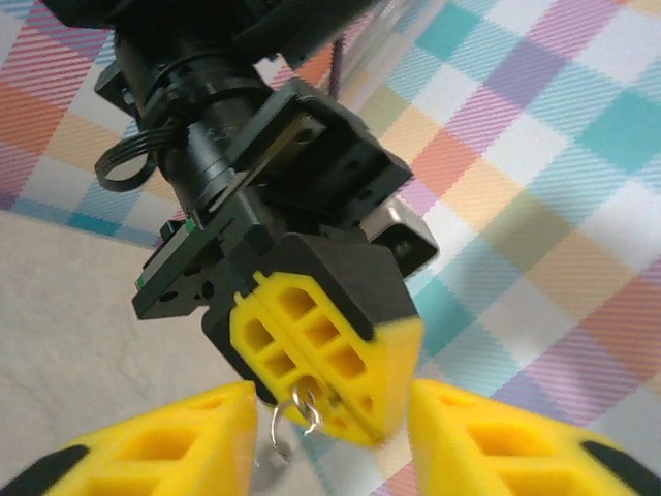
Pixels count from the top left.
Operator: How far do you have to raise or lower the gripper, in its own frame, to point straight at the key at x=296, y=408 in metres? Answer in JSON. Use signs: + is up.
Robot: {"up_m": -0.03}
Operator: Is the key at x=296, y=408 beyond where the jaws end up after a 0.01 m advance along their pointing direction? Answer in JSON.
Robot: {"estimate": true}
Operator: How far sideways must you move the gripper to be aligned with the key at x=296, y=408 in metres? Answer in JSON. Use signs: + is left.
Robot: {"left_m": 0.01}
